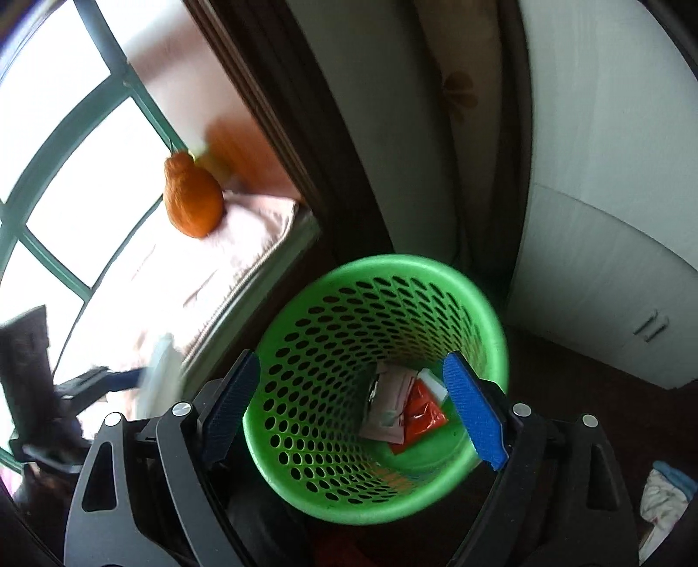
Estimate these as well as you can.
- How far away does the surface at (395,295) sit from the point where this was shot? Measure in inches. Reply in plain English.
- The estimated depth of the surface at (395,295) from the camera is 12.9in.
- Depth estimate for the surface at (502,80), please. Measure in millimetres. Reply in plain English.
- In camera coordinates, the surface at (502,80) has a depth of 289mm.
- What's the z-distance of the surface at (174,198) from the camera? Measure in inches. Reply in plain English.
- The z-distance from the camera to the surface at (174,198) is 12.8in.
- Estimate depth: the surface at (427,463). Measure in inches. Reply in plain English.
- Along the camera's viewing axis, the surface at (427,463) is 12.8in out.
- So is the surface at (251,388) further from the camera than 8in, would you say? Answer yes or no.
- No.
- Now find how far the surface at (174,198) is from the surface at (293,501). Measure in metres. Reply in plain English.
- From the surface at (293,501) to the surface at (174,198) it is 0.411m.
